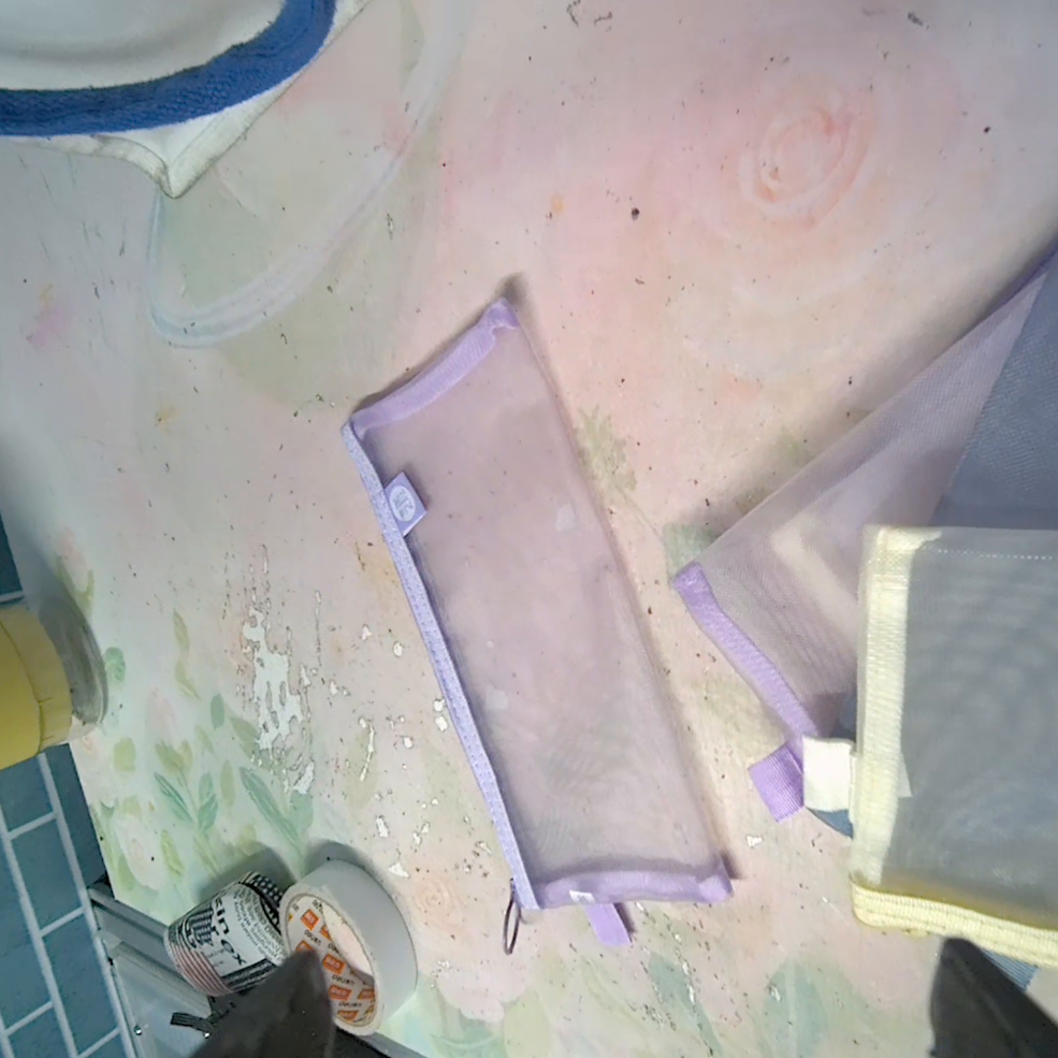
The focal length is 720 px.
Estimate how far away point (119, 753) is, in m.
0.572
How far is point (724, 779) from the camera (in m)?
0.280
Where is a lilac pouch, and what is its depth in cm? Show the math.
Position in the image: (463, 446)
Edges: (431, 363), (632, 899)
Size in pixels = √((632 − 431)² + (899 − 363)²) = 572 px
Actual size ≈ 22.8 cm
Depth = focal length × actual size ÷ size in pixels = 720 × 22.8 ÷ 572 = 28.7 cm
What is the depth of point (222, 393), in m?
0.392
